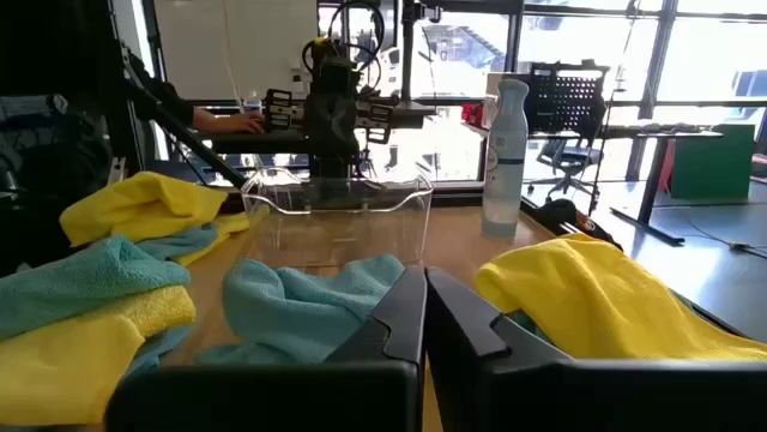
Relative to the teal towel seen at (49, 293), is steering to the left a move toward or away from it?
Toward

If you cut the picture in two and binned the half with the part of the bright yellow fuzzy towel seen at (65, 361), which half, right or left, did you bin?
Left

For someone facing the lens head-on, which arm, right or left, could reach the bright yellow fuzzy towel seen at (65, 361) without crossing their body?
Right

